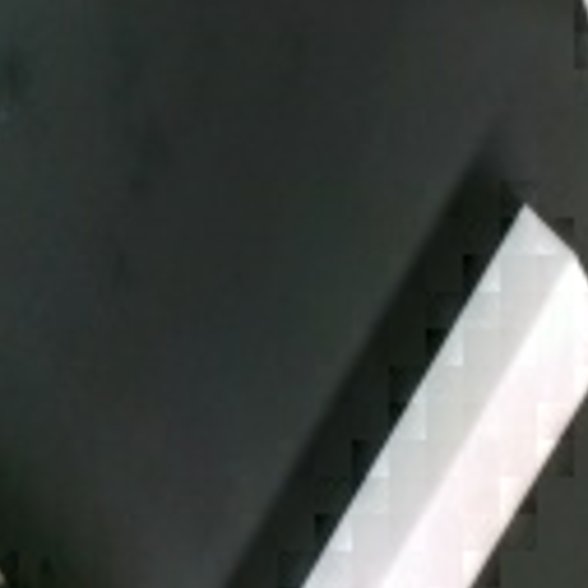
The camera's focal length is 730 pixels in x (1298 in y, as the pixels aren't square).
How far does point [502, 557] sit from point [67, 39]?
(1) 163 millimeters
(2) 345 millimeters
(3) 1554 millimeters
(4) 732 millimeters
(1)
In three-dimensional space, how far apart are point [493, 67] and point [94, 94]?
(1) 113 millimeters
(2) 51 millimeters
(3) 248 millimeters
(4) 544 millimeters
(1)
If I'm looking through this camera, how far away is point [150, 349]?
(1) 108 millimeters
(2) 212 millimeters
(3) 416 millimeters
(2)
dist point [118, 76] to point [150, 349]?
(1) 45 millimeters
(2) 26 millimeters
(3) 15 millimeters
(1)
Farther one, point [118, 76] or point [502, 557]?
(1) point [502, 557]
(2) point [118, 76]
(1)
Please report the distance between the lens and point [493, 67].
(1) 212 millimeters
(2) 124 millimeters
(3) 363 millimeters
(1)
